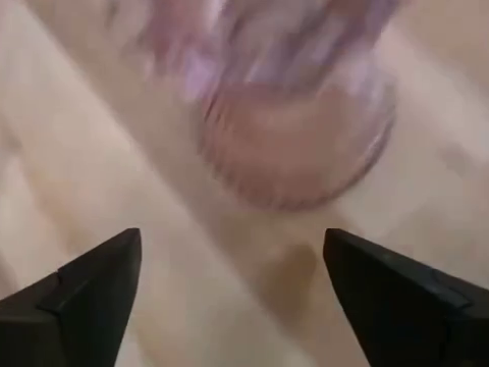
Measured in the wrist cam image, the pink holder @ (293,133)'s vertical distance from the end effector's aim line is 30 mm up.
To line up with the pink holder @ (293,133), the gripper must shift right.
The camera sees the pink holder @ (293,133) at a depth of 125 mm.
